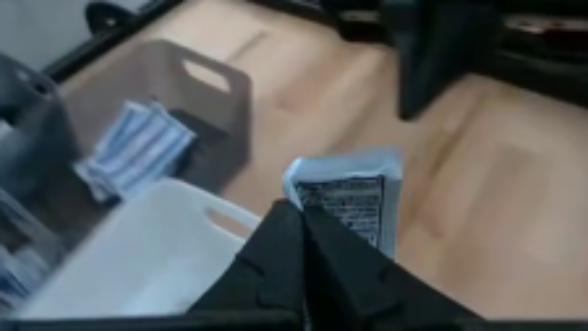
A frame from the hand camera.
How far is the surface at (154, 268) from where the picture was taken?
It's roughly 13.9 in from the lens.

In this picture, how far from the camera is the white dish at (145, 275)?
Estimated at 13.7 in.

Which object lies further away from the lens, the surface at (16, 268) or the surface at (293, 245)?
The surface at (16, 268) is more distant.

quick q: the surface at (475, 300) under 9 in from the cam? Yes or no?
no

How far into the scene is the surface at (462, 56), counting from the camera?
12.1 in or so.

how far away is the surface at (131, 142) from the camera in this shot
Around 16.4 in.

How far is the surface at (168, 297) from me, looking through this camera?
About 13.6 in.

